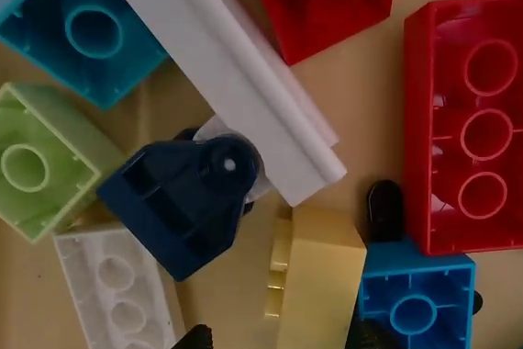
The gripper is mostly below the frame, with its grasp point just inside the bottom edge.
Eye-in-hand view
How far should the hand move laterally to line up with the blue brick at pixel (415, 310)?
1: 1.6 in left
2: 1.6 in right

2

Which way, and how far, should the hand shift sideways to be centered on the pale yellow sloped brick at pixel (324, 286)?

0.5 in right

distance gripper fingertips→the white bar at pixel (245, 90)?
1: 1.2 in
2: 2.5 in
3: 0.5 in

2

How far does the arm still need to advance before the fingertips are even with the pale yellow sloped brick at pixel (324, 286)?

0.4 in

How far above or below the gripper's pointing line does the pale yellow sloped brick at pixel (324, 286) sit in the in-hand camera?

0.4 in up

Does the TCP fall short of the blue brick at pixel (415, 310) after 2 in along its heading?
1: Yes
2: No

2

